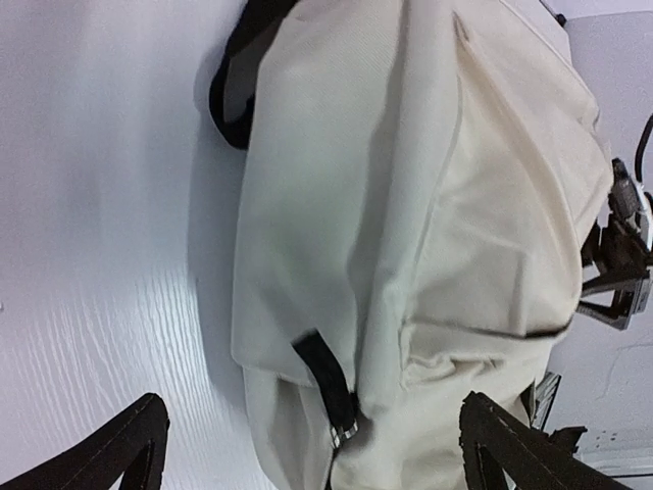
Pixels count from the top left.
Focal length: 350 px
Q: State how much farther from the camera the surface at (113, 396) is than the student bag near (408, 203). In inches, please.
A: approx. 1.4 in
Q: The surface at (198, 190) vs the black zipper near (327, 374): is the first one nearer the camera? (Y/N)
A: N
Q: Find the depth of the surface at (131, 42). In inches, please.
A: approx. 5.5 in
